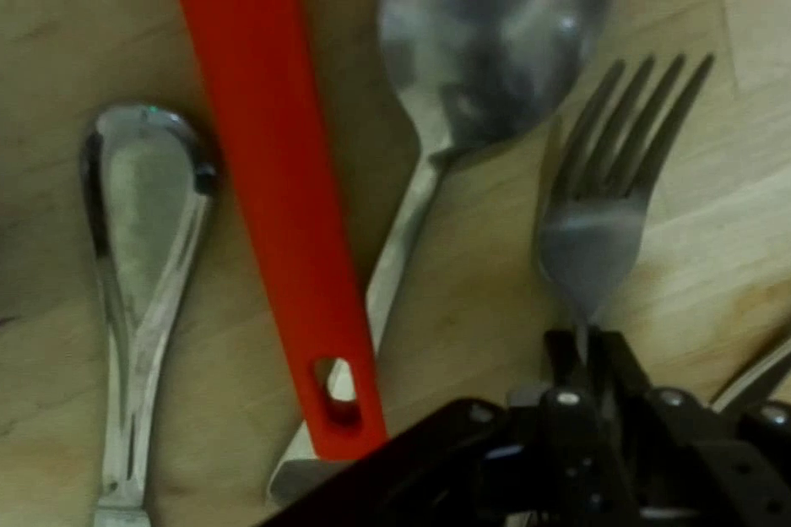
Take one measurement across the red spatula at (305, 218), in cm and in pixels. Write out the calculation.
Physical size ≈ 2.0 cm
Endpoints: (249, 234), (342, 209)
Size in pixels = sqrt((342 - 249)^2 + (234 - 209)^2) = 96 px
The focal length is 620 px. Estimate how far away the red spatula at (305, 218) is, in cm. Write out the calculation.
Distance = focal length * physical size / size in pixels = 620 * 2.0 / 96 = 12.9 cm
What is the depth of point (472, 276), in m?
0.156
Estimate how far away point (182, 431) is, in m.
0.173
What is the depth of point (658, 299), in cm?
16.8
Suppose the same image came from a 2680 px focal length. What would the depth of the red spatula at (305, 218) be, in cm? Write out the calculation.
Distance = focal length * physical size / size in pixels = 2680 * 2.0 / 96 = 55.8 cm
